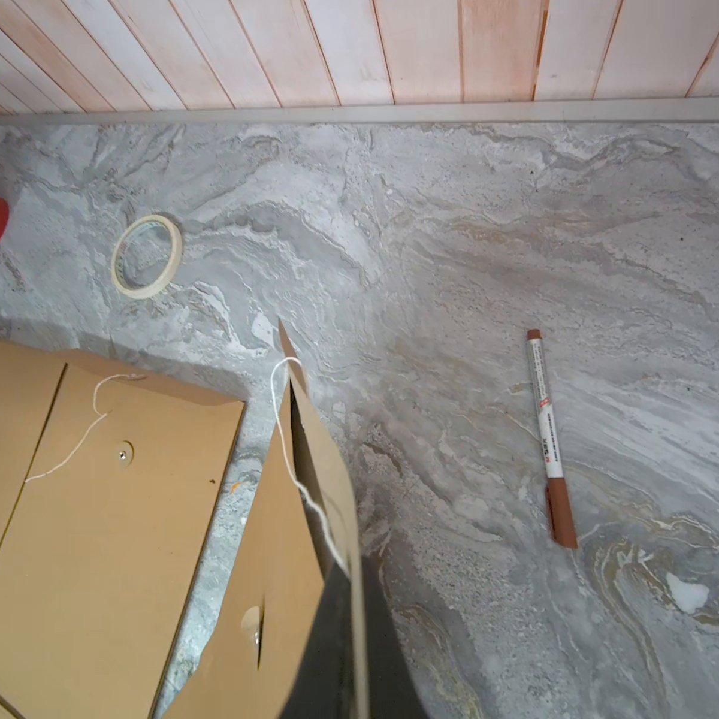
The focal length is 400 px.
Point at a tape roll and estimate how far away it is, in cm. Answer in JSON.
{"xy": [139, 293], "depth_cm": 44.4}
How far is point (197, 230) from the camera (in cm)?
44.8
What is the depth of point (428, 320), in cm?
33.8
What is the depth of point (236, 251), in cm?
42.3
